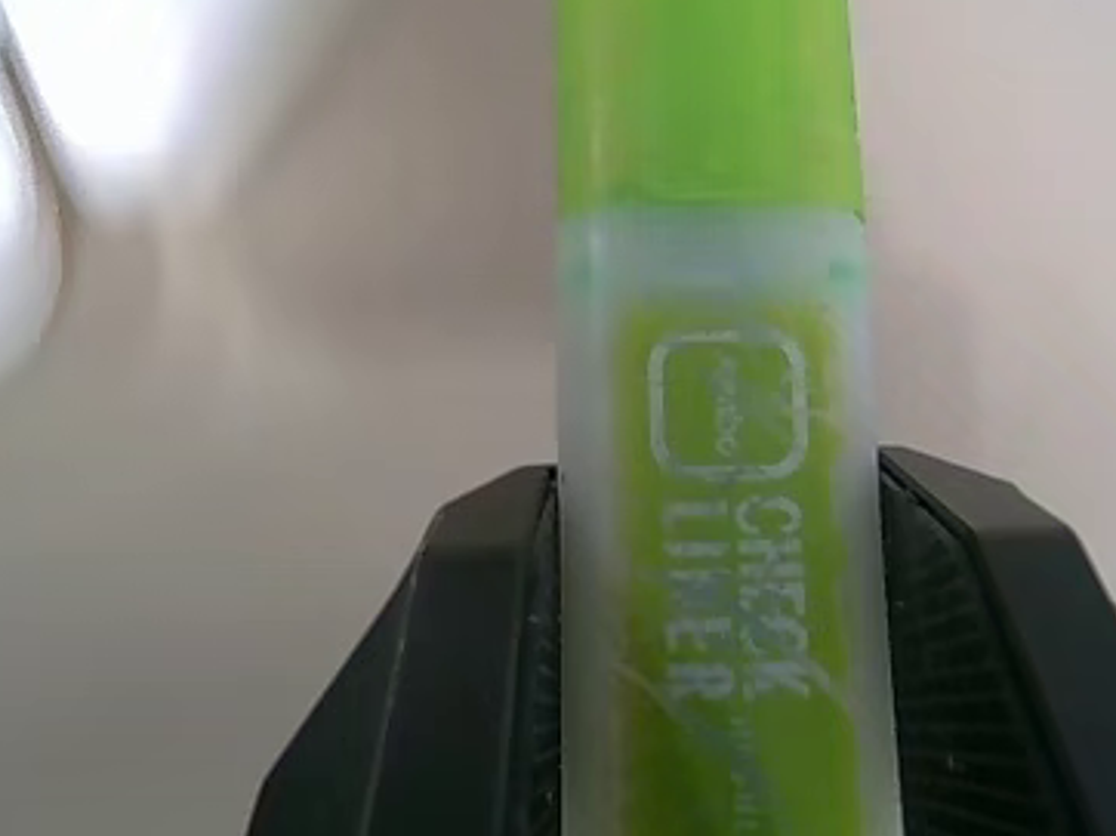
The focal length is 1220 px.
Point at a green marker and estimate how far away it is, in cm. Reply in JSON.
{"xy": [732, 791], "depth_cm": 8.1}
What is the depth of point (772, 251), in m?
0.090
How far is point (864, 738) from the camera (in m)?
0.084
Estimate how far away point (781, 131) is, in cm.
9.3
